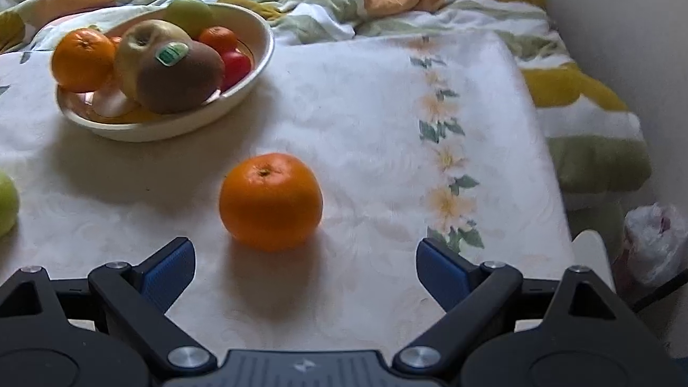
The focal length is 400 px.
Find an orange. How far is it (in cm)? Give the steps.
Pixel: (269, 200)
Edges: (219, 213), (321, 192)
Size in the image = √((321 - 219)² + (213 - 192)²) = 104 px
Actual size ≈ 5.5 cm
Depth = focal length × actual size / size in the image = 400 × 5.5 / 104 = 21.2 cm
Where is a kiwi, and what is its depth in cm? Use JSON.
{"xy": [181, 74], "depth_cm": 23.8}
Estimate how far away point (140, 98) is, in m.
0.251
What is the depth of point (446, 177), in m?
0.252
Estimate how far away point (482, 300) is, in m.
0.073
